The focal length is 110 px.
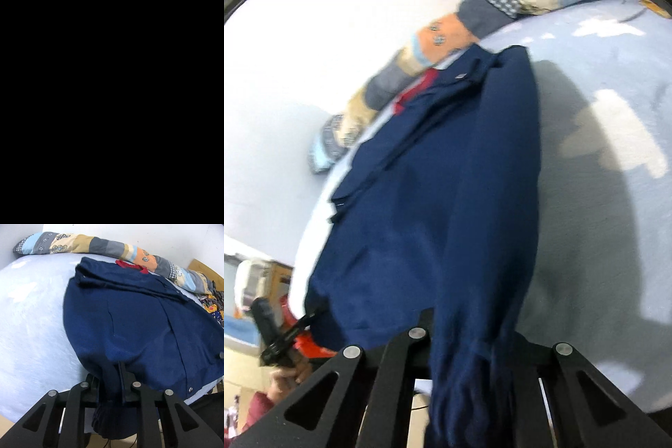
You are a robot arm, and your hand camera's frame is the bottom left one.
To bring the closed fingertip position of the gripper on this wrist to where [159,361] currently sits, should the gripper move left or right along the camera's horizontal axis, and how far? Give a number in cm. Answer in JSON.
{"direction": "right", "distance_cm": 7.7}

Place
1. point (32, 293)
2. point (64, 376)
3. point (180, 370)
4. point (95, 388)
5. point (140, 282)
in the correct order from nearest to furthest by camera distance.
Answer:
point (95, 388), point (64, 376), point (180, 370), point (32, 293), point (140, 282)

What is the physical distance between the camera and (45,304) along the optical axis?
18.8cm

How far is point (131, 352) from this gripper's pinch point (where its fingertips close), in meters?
0.037

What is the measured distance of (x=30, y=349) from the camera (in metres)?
0.128

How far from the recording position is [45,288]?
0.722 feet

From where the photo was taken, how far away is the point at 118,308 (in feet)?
0.660

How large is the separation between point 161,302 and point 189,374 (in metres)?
0.205

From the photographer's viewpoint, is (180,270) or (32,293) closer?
(32,293)

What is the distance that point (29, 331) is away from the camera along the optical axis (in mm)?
144

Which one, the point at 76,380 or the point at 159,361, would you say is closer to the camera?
the point at 76,380

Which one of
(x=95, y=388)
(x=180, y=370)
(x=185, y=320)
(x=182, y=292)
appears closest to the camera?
(x=95, y=388)

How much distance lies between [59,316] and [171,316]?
0.848ft

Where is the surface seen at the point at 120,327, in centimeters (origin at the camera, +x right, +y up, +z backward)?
(1.3, 1.3, -17.1)

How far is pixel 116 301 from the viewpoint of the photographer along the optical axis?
0.215 m

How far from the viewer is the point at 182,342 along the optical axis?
0.192 meters

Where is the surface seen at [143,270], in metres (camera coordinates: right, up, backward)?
(0.165, 0.337, -0.456)

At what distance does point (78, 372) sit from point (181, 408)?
0.414ft

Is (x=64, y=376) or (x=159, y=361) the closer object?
(x=64, y=376)

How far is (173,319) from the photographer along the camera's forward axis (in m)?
0.233

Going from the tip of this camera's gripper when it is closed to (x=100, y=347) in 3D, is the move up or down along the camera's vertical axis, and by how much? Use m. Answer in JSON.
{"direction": "up", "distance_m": 0.021}

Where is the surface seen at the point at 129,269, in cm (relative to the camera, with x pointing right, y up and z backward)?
(7.7, 29.3, -39.8)

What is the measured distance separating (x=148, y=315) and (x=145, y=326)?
40 mm

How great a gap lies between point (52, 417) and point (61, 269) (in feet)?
1.406

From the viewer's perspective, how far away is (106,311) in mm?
187

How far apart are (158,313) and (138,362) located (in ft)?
0.472

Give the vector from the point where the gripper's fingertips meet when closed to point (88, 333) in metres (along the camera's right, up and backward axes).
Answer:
(-0.030, 0.039, -0.017)
